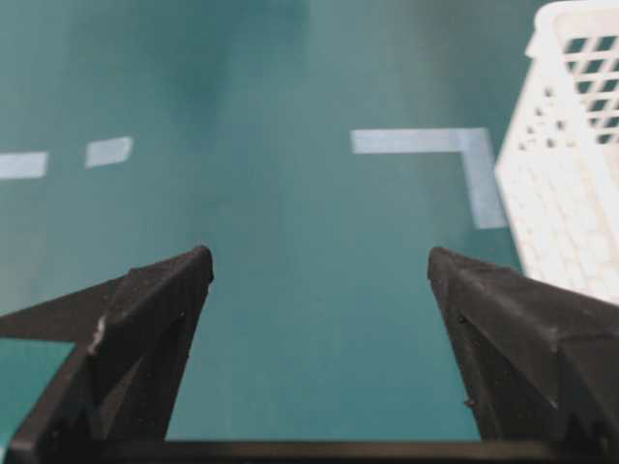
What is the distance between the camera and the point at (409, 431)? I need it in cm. 32.5 cm
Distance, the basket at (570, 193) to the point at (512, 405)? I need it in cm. 27.3 cm
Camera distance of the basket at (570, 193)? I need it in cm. 36.2 cm
